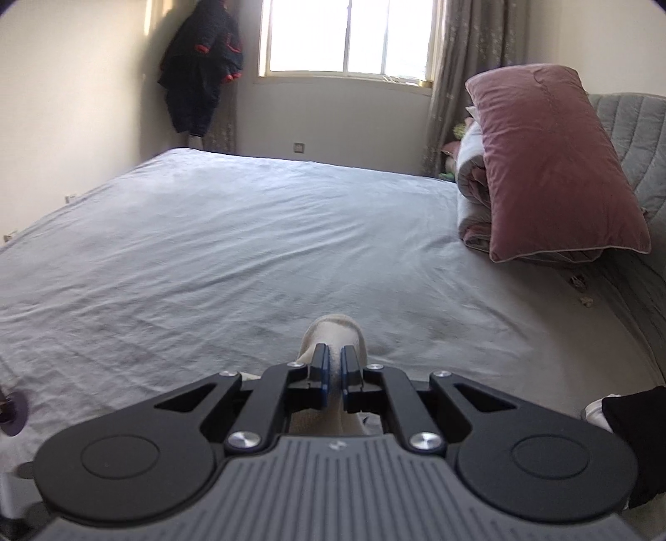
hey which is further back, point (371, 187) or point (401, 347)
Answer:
Point (371, 187)
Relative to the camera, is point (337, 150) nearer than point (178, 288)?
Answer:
No
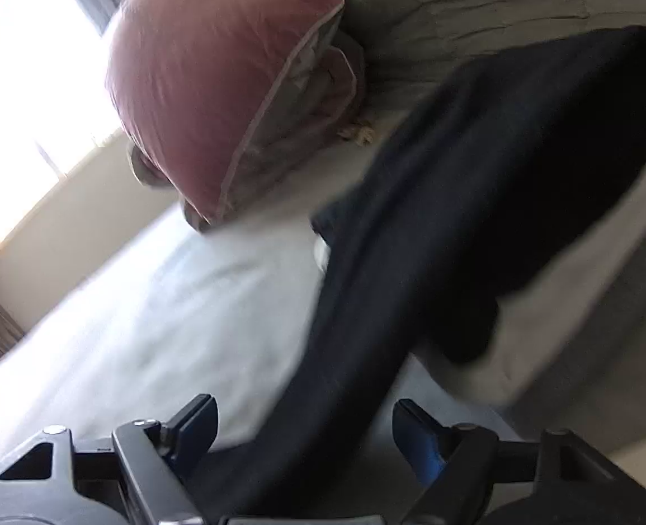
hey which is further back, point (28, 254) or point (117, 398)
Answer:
Point (28, 254)
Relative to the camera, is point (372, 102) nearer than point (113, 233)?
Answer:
Yes
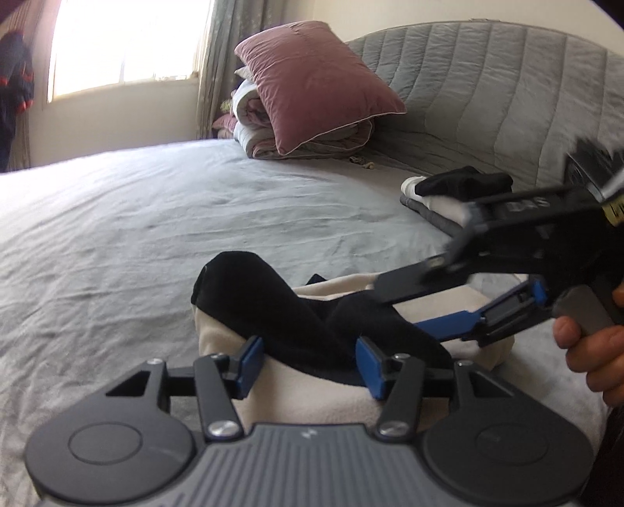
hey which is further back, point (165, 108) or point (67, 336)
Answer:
Point (165, 108)
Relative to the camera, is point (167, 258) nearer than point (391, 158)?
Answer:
Yes
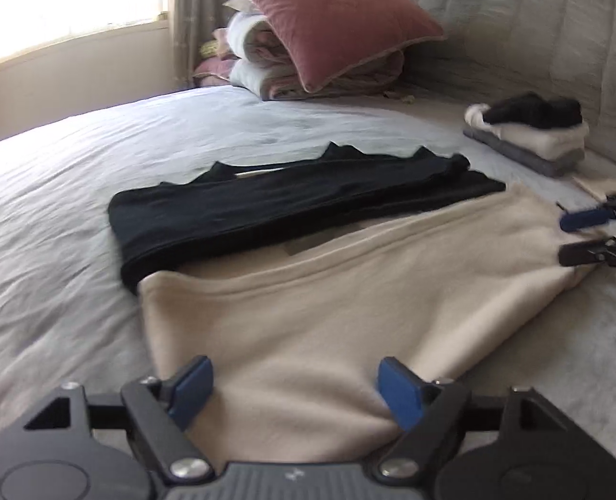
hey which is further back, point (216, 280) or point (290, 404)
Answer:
Point (216, 280)
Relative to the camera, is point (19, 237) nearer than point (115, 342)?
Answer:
No
